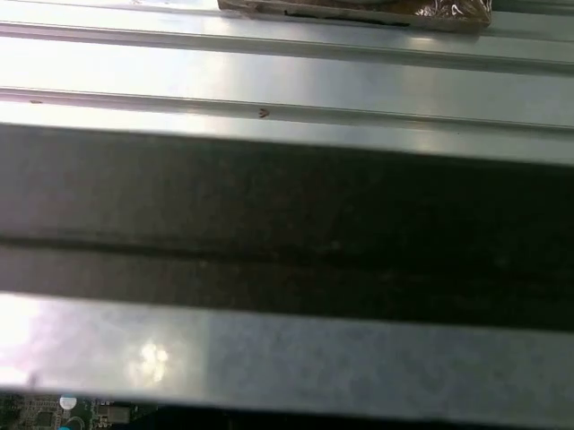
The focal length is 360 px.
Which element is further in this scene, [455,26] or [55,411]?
[455,26]

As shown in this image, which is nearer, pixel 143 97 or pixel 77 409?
pixel 77 409

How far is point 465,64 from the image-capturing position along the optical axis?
21.0cm

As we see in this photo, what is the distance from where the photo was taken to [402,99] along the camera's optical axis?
207mm

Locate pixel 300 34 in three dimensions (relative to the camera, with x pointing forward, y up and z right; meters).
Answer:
(0.210, 0.109, 0.009)

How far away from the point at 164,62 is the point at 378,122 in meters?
0.130

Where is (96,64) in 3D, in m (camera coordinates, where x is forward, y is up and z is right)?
(0.206, 0.091, -0.110)

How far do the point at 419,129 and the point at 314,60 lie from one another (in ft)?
0.242

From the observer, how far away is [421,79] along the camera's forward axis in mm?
208

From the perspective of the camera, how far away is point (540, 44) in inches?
8.24

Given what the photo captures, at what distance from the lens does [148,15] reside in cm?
20.9

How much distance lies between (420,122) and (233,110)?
4.33 inches

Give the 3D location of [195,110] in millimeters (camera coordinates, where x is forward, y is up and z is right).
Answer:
(209, 64, -52)

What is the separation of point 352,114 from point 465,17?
84 mm

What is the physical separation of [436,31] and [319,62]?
0.073 metres

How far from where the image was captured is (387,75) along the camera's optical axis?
208 millimetres

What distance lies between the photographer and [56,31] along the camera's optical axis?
0.681 feet

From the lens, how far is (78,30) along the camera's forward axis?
0.207 metres

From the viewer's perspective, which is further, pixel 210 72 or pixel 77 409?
pixel 210 72

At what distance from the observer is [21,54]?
0.673 ft

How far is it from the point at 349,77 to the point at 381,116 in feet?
0.098
